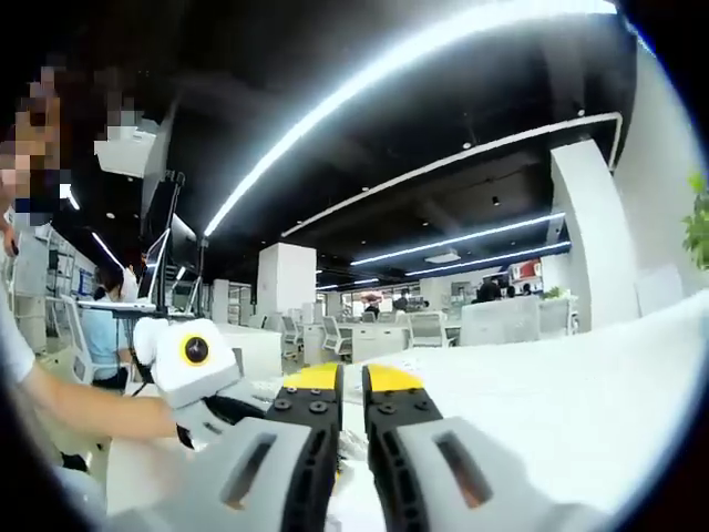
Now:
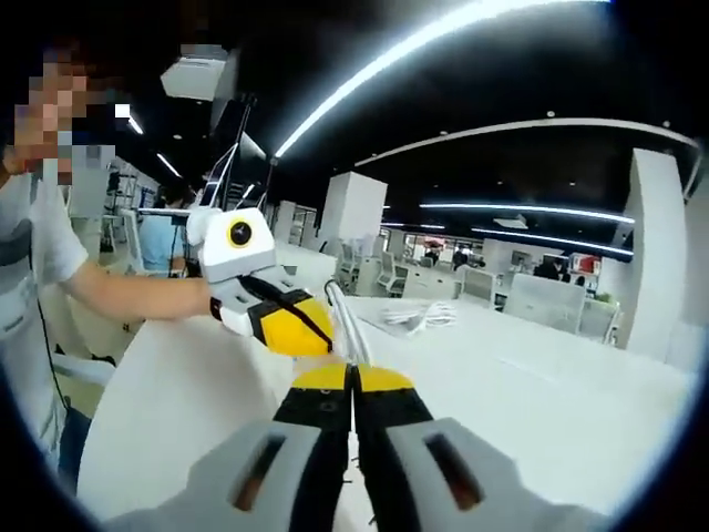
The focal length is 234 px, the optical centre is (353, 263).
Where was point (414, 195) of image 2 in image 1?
[344, 255]
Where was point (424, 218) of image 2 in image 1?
[357, 275]
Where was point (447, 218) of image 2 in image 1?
[379, 270]
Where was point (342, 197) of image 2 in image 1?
[274, 270]
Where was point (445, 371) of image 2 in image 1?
hidden
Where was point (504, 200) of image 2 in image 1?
[432, 238]
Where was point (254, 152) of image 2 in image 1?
[185, 234]
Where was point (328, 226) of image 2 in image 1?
[264, 301]
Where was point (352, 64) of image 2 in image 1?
[272, 132]
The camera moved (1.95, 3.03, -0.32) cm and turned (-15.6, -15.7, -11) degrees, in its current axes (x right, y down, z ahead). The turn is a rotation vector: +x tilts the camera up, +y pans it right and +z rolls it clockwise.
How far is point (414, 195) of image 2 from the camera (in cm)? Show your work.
Same point in image 1: (344, 255)
Lens distortion: small
Without the rotation = (344, 255) rotated by (15.6, 15.7, 11) degrees = (419, 193)
Parallax in x = 419 - 414 = 5 px, too small to triangulate
Depth: about 532.9 cm
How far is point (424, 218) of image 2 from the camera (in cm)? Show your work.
Same point in image 1: (357, 275)
Lens distortion: small
Without the rotation = (357, 275) rotated by (15.6, 15.7, 11) degrees = (428, 217)
Parallax in x = 428 - 424 = 4 px, too small to triangulate
Depth: about 550.8 cm
